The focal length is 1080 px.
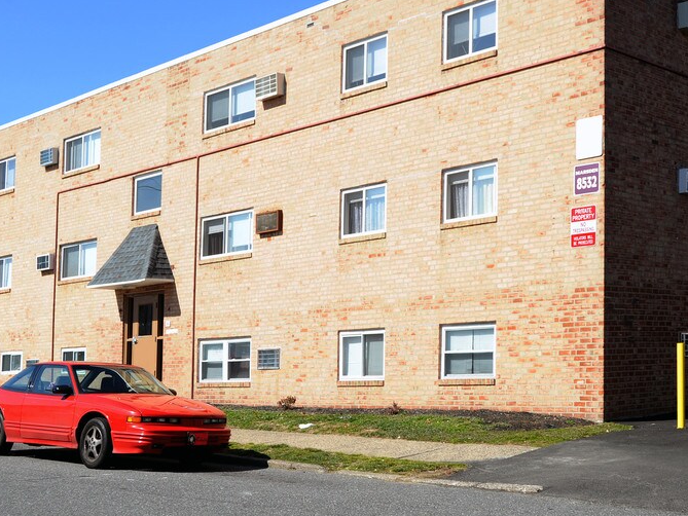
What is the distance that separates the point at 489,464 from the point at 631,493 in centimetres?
275

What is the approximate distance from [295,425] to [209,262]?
681 cm

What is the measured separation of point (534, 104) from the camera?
17.8 meters

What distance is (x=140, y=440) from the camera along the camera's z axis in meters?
13.7

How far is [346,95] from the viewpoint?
838 inches

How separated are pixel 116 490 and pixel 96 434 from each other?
2688 millimetres

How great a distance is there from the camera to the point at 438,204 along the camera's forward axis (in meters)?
19.3

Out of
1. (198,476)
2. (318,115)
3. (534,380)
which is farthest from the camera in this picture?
(318,115)

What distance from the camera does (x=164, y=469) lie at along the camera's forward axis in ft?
46.7

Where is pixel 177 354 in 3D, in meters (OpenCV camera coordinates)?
(-3.85, 2.22, 25.07)

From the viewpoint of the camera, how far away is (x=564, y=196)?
1719 cm

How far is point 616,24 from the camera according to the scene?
17137mm

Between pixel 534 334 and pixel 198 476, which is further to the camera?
pixel 534 334

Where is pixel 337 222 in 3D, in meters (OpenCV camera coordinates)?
(-0.12, -0.70, 21.20)

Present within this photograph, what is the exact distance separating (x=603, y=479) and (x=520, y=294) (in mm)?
6187

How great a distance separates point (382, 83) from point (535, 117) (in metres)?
3.91

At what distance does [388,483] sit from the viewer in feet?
41.4

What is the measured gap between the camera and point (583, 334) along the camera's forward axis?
54.8 feet

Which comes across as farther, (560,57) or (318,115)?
(318,115)

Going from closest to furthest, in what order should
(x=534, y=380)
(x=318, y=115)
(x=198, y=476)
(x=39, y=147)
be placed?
(x=198, y=476)
(x=534, y=380)
(x=318, y=115)
(x=39, y=147)

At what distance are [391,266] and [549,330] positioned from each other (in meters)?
3.91

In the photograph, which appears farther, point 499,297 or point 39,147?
point 39,147

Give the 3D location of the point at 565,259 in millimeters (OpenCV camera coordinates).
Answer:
(3522, 24, 17088)
